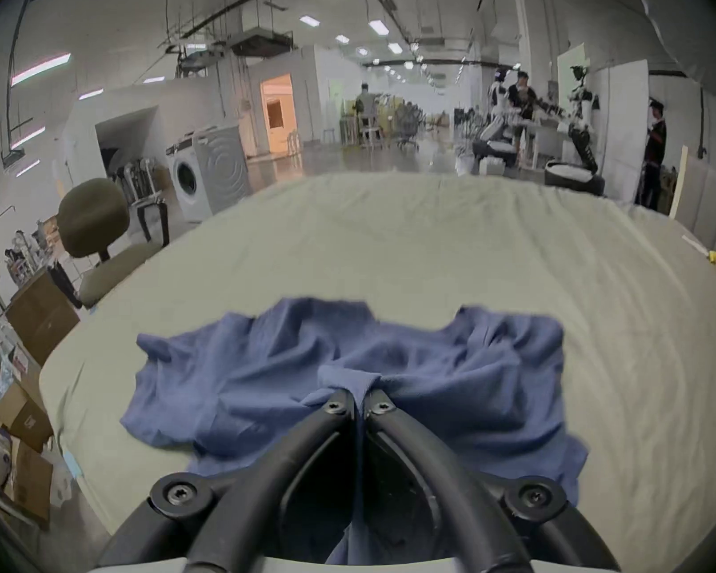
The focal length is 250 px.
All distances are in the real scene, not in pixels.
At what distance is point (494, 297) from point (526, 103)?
3.923 m

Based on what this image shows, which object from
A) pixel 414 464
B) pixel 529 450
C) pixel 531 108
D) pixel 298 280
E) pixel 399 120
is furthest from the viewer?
pixel 399 120

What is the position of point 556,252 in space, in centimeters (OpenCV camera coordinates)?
(40.6, -6.8, 41.2)

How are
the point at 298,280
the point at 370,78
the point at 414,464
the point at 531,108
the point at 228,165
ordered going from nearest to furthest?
1. the point at 414,464
2. the point at 298,280
3. the point at 228,165
4. the point at 531,108
5. the point at 370,78

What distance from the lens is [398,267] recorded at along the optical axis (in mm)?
413

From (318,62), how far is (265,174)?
365.0 cm

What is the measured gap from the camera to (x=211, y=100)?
5120 millimetres

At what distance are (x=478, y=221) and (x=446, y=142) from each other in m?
5.578

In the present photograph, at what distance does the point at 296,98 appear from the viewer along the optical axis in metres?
5.517

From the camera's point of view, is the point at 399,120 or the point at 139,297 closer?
the point at 139,297

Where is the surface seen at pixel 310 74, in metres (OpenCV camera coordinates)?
(-1.239, -5.499, 4.987)

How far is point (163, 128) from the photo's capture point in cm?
424.4

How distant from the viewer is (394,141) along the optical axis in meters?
4.885

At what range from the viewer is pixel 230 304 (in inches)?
14.74

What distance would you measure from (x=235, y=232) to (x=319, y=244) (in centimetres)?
28.5

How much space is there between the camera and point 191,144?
5.264 ft

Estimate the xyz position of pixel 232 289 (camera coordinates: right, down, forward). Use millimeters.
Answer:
(-219, 6, 407)

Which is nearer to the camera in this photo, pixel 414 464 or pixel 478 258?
pixel 414 464

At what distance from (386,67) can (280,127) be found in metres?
3.436

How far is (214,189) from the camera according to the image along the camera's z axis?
1.982 meters

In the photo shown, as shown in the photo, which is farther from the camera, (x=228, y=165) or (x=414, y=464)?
(x=228, y=165)

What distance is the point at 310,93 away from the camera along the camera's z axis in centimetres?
533.2

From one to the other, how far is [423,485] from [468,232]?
522 mm
